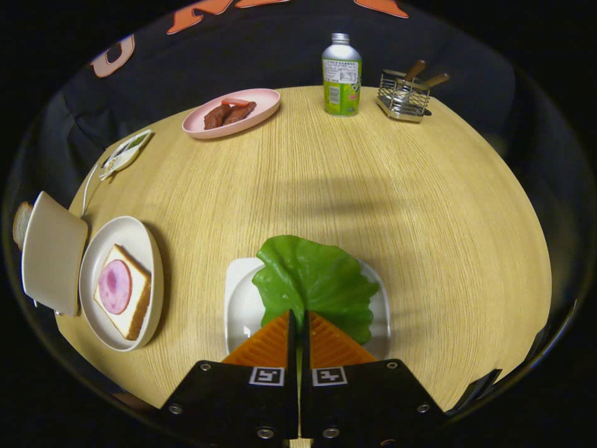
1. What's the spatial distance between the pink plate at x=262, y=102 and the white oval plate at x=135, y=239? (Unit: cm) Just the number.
37
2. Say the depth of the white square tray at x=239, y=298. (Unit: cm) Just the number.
16
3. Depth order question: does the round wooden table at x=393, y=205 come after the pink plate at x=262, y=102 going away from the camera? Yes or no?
No.
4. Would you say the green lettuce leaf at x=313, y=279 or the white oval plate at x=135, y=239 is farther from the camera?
white oval plate
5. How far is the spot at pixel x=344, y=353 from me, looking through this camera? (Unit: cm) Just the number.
8
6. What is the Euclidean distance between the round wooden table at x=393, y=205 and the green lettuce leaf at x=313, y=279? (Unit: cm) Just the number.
13
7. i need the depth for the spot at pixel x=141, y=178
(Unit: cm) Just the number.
29
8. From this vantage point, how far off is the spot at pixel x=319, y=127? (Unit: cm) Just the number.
29
